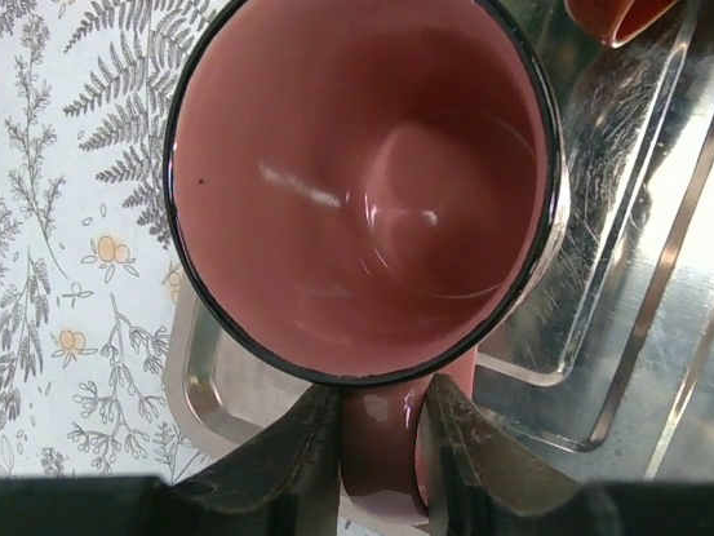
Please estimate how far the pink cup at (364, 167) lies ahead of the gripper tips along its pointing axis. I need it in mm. About 60mm.
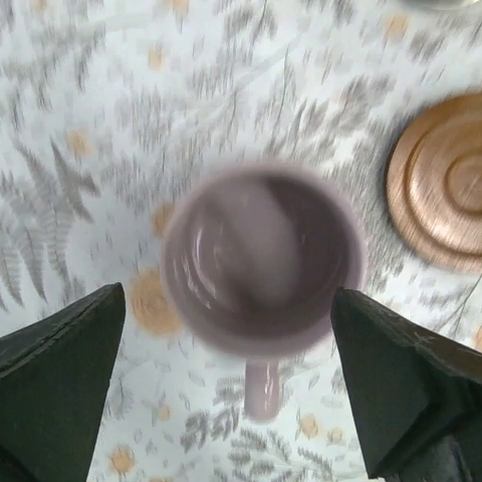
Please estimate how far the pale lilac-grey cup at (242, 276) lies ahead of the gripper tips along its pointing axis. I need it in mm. About 43mm.
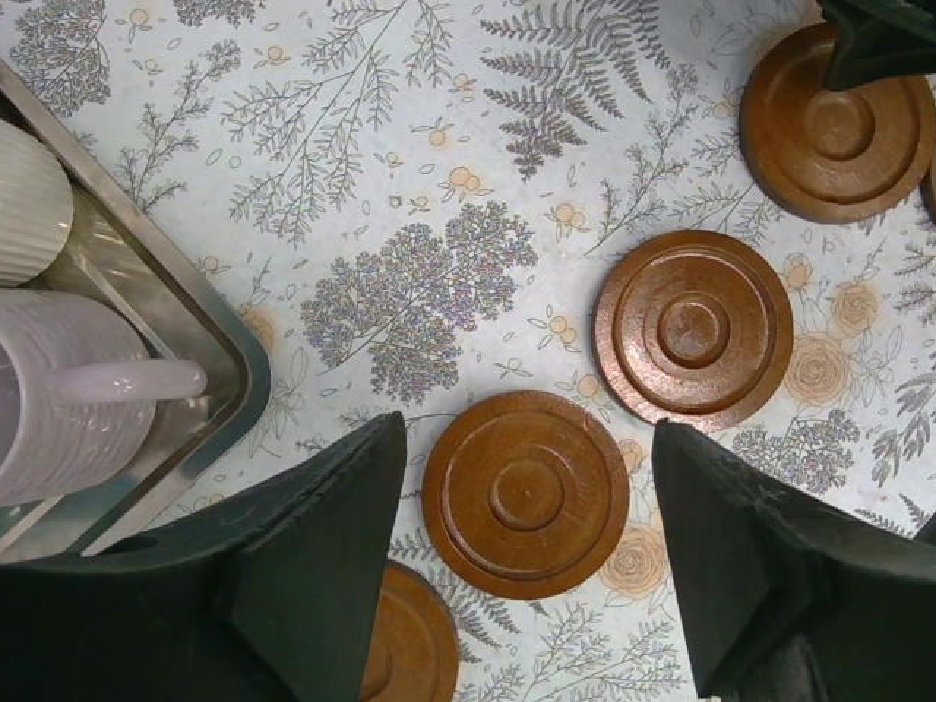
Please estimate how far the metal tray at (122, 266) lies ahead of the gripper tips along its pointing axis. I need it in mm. About 164mm.
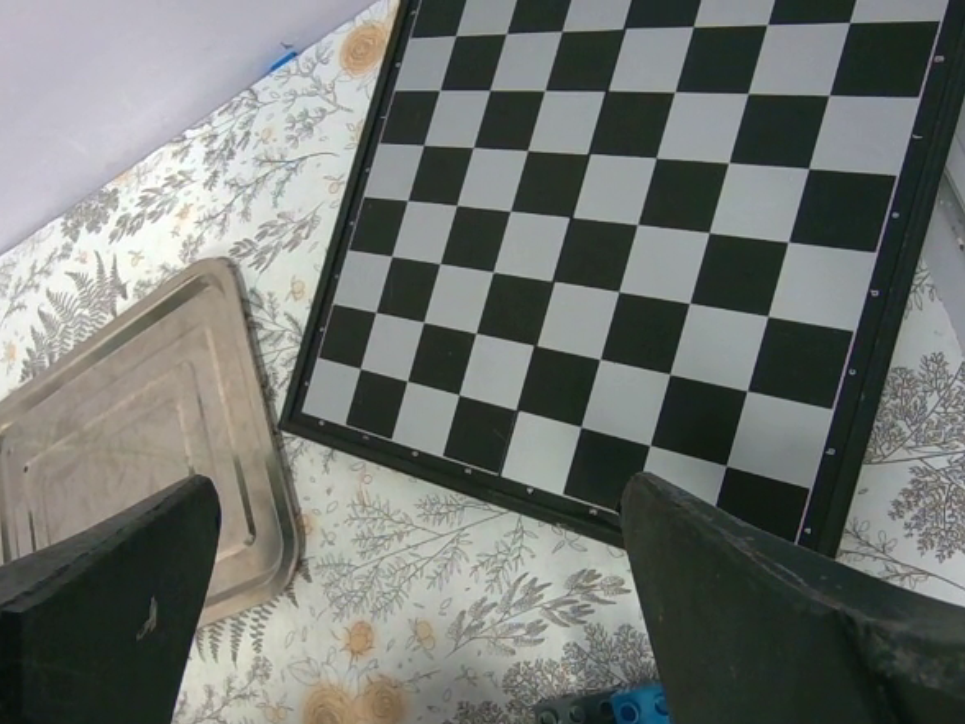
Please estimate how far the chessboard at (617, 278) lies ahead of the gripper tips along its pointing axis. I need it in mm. About 199mm.
